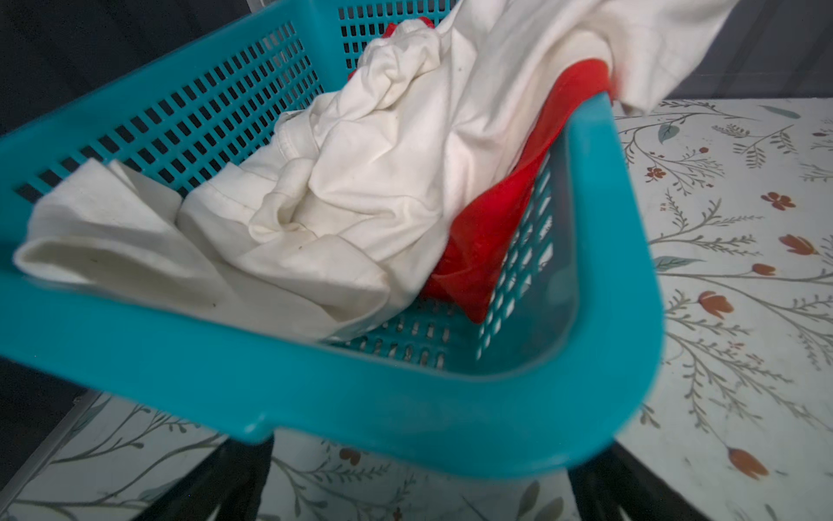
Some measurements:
Input: In the hand cam, gripper up or down to aim squarely at the white t-shirt at 360,180?
Output: Up
Input: How far left or right of the fingertips is the white t-shirt at 360,180?
Output: Left by 31 mm
Input: Tell me the sideways offset of the teal basket at 316,396 relative to the end effector.
Output: Left by 16 mm
Input: How far does the TCP still need to travel forward to reach the level of the white t-shirt at 360,180?
Output: 115 mm
Input: Which vertical way does the arm shift, in its camera's picture, to aim straight at the teal basket at 316,396?
Output: Up
Input: What's the range from the camera to the teal basket at 316,396?
Output: 48 mm
